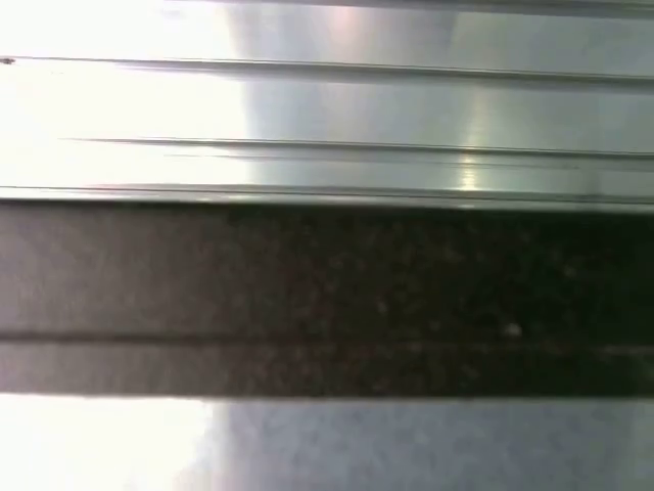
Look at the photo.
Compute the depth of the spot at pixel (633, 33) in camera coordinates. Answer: About 20.1 centimetres
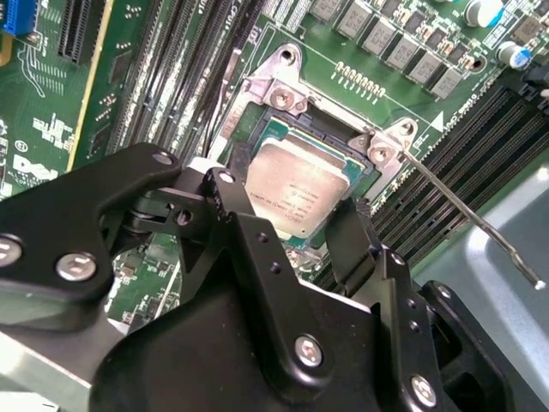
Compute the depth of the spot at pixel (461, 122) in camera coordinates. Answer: About 13.6 centimetres
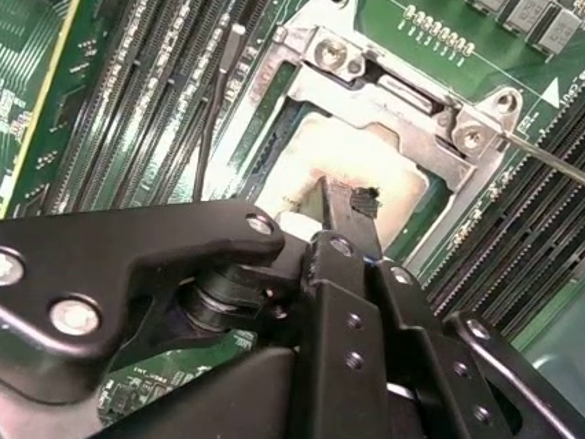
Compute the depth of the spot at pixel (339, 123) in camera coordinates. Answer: About 15.3 centimetres
